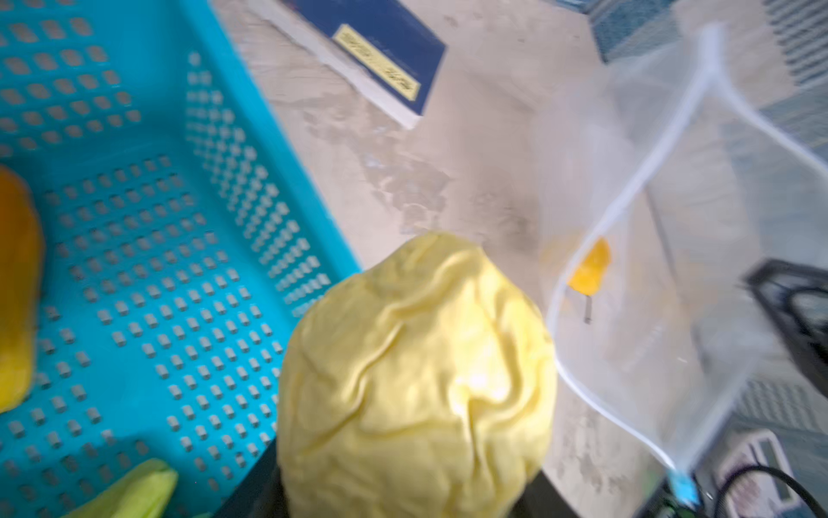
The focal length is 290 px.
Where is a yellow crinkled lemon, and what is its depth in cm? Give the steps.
Position in the image: (418, 382)
Opposite edges: (281, 375), (556, 375)
Apparent size = 556 - 281 = 275 px
Real size ≈ 6.3 cm
Depth = focal length * real size / apparent size = 290 * 6.3 / 275 = 6.6 cm
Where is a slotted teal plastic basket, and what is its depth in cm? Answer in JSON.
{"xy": [196, 251], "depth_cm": 21.0}
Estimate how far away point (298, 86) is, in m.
0.27
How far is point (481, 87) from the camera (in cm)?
38.4
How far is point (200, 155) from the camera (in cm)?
20.2
